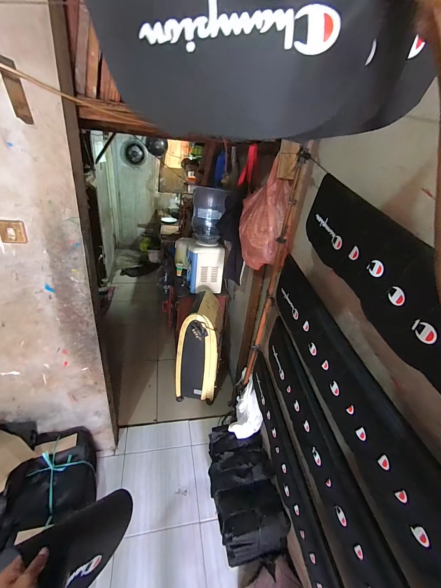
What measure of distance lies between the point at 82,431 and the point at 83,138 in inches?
93.18

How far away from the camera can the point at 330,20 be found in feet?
0.72

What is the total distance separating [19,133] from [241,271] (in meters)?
1.13

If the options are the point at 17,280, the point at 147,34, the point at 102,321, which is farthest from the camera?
the point at 102,321

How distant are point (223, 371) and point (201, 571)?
115.4cm

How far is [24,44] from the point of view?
694mm

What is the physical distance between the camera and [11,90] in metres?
0.75

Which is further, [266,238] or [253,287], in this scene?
[253,287]

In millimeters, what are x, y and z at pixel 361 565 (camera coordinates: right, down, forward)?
(331, 637, 618)

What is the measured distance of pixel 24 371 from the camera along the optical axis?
1.18m

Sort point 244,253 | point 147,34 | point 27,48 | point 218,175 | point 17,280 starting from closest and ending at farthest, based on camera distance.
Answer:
point 147,34
point 27,48
point 17,280
point 244,253
point 218,175

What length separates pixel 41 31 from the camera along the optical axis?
0.67m

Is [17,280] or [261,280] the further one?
[261,280]

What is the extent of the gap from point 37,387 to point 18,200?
2.787 ft

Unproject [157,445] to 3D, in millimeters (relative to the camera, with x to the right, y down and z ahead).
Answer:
(-379, 915, 1589)

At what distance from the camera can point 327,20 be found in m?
0.22

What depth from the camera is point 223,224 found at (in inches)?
61.54

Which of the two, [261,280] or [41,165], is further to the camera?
[261,280]

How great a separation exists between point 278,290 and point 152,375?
147.1 cm

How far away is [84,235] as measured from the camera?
1010 mm

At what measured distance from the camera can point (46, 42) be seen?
68.9 cm

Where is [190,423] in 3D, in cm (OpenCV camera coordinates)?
(-20.1, 85.9, 175.4)

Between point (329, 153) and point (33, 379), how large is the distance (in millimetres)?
1539
